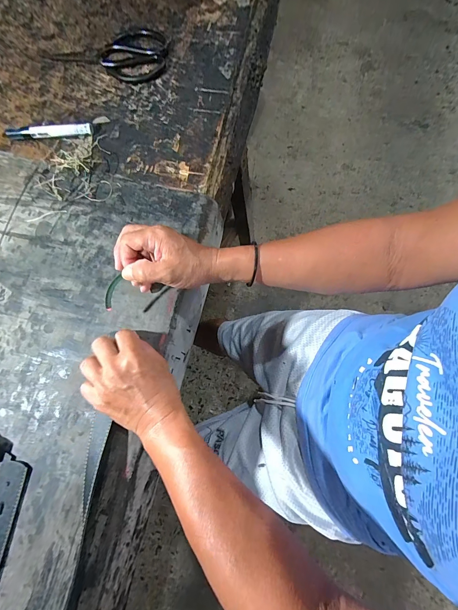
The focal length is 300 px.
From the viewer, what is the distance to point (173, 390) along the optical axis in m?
0.330

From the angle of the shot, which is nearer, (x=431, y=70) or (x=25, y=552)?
(x=25, y=552)

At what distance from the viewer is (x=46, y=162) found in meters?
0.488

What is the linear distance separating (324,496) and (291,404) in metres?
0.128

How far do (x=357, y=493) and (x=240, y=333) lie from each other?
391mm

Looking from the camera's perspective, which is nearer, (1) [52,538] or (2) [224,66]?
(1) [52,538]

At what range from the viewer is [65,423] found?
0.364m

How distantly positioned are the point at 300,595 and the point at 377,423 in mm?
154

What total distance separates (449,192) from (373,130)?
0.448 metres

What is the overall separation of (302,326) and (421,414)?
0.294m

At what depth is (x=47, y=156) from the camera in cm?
49.3

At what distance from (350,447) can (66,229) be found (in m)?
0.474

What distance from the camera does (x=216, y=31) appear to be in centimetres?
54.9

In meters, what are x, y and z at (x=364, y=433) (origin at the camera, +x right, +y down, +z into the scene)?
(0.140, 0.135, 0.291)

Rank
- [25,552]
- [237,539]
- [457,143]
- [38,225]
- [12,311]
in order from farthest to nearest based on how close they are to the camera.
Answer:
[457,143], [38,225], [12,311], [25,552], [237,539]

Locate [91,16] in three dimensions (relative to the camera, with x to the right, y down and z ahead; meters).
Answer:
(-0.247, -0.516, 0.590)

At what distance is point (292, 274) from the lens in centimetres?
36.5

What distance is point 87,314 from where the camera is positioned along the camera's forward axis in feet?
1.348

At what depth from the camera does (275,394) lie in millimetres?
477

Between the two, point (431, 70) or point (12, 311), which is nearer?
point (12, 311)

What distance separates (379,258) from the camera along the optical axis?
0.333 metres

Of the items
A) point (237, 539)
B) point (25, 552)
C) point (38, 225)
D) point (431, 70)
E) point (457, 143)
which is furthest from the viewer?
point (431, 70)

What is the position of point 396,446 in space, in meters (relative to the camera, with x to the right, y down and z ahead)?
(0.152, 0.129, 0.252)
